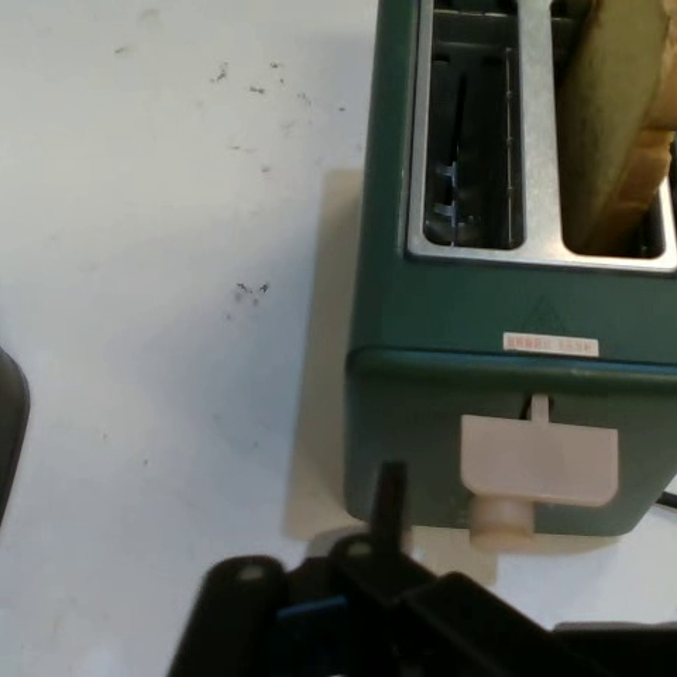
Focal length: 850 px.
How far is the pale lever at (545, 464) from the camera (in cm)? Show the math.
Real size ≈ 5.1 cm
Opposite edges: (466, 487), (619, 443)
Size in the image = √((619 - 466)² + (487 - 443)²) = 159 px
Depth = focal length · real size / size in the image = 850 · 5.1 / 159 = 27.3 cm
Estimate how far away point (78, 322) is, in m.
0.448
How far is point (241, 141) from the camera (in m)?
0.517
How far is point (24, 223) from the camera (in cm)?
47.7
